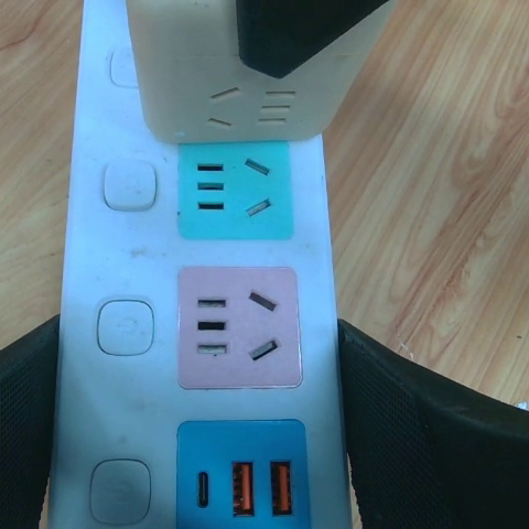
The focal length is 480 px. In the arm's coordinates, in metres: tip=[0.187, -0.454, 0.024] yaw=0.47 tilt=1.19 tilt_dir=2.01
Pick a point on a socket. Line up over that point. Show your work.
Socket: pixel (238, 302)
Where the gripper would land: (204, 328)
Error right in the image ≈ 0.008 m
Error up in the image ≈ 0.004 m
Image right, in the arm's axes = (cos(yaw), sin(yaw)) = (cos(0.47), sin(0.47)) = (0.892, 0.453)
Image up, in the arm's axes = (-sin(yaw), cos(yaw)) = (-0.453, 0.892)
Move = error right × image right + error up × image up = 0.008 × (0.892, 0.453) + 0.004 × (-0.453, 0.892) = (0.005, 0.007) m
Target = tip + move = (0.187, -0.454) + (0.005, 0.007) = (0.192, -0.447) m
Distance to move = √(0.005² + 0.007²) = 0.009 m
Already lined up (within 0.02 m)? 0.009 < 0.02, so yes
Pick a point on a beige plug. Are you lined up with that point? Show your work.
Beige plug: pixel (213, 101)
Where the gripper would land: (204, 328)
Error right in the image ≈ -0.001 m
Error up in the image ≈ 0.050 m
Image right, in the arm's axes = (cos(yaw), sin(yaw)) = (cos(0.47), sin(0.47)) = (0.892, 0.453)
Image up, in the arm's axes = (-sin(yaw), cos(yaw)) = (-0.453, 0.892)
Move = error right × image right + error up × image up = -0.001 × (0.892, 0.453) + 0.050 × (-0.453, 0.892) = (-0.024, 0.044) m
Target = tip + move = (0.187, -0.454) + (-0.024, 0.044) = (0.163, -0.410) m
Distance to move = √((-0.024)² + 0.044²) = 0.050 m
Lined up (within 0.02 m)? 0.050 ≥ 0.02, so no
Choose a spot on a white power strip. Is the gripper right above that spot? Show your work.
White power strip: pixel (183, 443)
Where the gripper would land: (204, 328)
Error right in the image ≈ -0.006 m
Error up in the image ≈ -0.033 m
Image right, in the arm's axes = (cos(yaw), sin(yaw)) = (cos(0.47), sin(0.47)) = (0.892, 0.453)
Image up, in the arm's axes = (-sin(yaw), cos(yaw)) = (-0.453, 0.892)
Move = error right × image right + error up × image up = -0.006 × (0.892, 0.453) + (-0.033) × (-0.453, 0.892) = (0.010, -0.032) m
Target = tip + move = (0.187, -0.454) + (0.010, -0.032) = (0.197, -0.486) m
Distance to move = √(0.010² + (-0.032)²) = 0.034 m
Lined up (within 0.02 m)? 0.034 ≥ 0.02, so no
